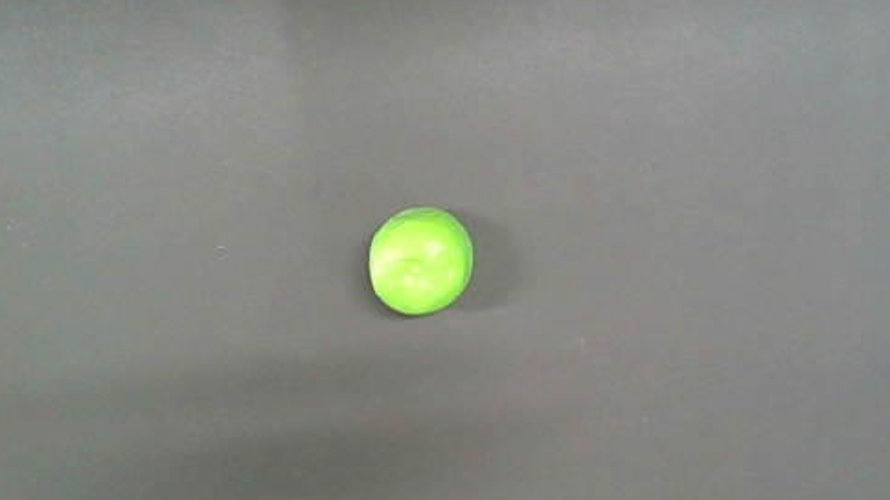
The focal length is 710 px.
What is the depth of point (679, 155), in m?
0.543
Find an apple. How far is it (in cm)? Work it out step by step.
Pixel: (423, 258)
Endpoints: (421, 208), (421, 315)
Apparent size = 315 - 208 = 107 px
True size ~ 7.6 cm
Distance from the camera = focal length * true size / apparent size = 710 * 7.6 / 107 = 50.4 cm
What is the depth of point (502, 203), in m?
0.549
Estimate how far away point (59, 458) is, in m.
0.591
